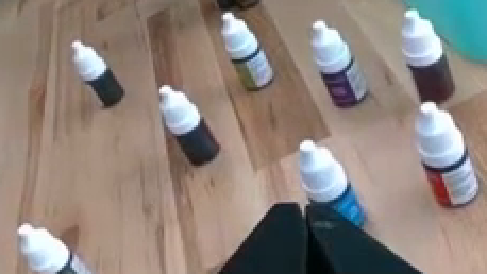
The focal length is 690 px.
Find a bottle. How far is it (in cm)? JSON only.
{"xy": [339, 69], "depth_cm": 35.0}
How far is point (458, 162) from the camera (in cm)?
27.4
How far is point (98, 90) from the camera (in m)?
0.460
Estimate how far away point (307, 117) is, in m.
0.371
